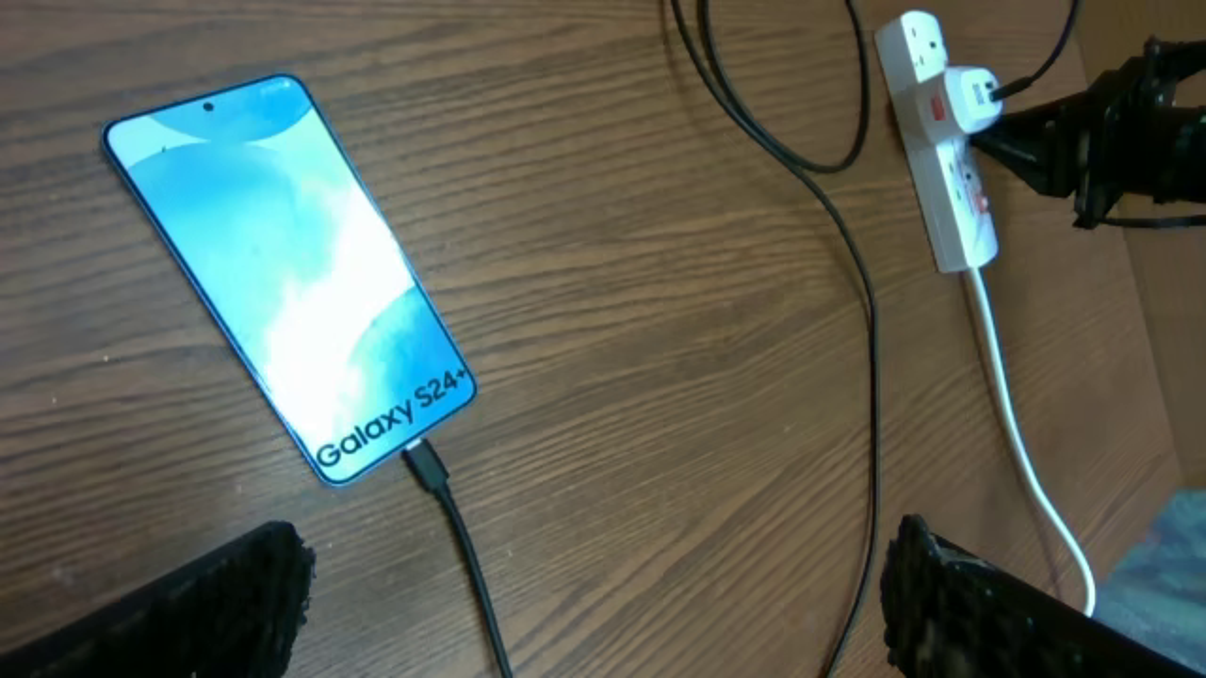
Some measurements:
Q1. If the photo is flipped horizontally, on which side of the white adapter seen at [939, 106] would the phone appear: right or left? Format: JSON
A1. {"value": "right"}

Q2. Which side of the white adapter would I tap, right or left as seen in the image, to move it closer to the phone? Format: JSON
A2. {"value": "right"}

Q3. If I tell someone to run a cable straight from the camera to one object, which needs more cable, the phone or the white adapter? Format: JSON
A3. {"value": "the white adapter"}

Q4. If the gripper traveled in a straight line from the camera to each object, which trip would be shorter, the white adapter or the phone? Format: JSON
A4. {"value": "the phone"}

